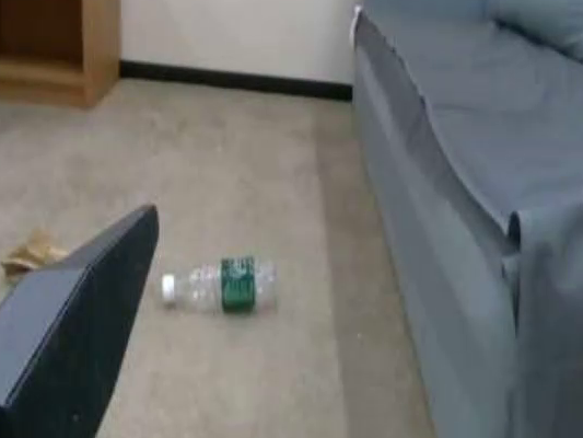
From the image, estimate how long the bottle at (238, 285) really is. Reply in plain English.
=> Tip to tip, the bottle at (238, 285) measures about 0.180 metres.
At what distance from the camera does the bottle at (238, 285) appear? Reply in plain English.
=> From the lens, the bottle at (238, 285) is about 0.859 metres away.
